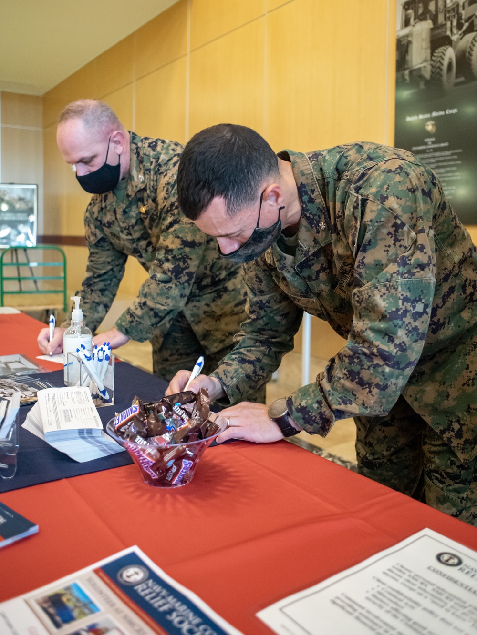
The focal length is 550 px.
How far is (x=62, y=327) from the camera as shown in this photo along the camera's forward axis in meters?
1.89

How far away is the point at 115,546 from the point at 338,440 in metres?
2.35

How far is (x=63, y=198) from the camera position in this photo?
798 cm

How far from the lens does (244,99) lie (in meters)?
4.28

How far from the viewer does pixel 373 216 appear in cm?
96

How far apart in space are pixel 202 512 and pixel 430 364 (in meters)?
0.66

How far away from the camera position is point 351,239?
3.39 feet

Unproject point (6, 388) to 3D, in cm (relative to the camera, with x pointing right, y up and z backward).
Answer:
(-57, -17, -134)

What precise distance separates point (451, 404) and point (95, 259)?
1537 millimetres

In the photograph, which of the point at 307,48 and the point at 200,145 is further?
the point at 307,48

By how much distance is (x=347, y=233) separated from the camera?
3.53 feet

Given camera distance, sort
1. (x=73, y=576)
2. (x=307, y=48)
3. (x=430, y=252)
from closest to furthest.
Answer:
(x=73, y=576) → (x=430, y=252) → (x=307, y=48)

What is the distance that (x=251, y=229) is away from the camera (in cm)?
113

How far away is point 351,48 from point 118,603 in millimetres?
3450

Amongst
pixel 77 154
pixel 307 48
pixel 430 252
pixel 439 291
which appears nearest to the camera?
pixel 430 252

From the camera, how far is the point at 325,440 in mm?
2908

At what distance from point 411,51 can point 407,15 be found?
19 cm

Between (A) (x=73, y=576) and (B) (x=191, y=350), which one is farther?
(B) (x=191, y=350)

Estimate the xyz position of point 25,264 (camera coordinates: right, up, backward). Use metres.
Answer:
(-2.21, 0.55, -5.68)

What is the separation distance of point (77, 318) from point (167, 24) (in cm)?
470

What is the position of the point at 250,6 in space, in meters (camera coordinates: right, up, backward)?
(0.09, 2.35, -4.14)

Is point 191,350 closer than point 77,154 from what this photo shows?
No

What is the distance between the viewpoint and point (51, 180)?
838cm
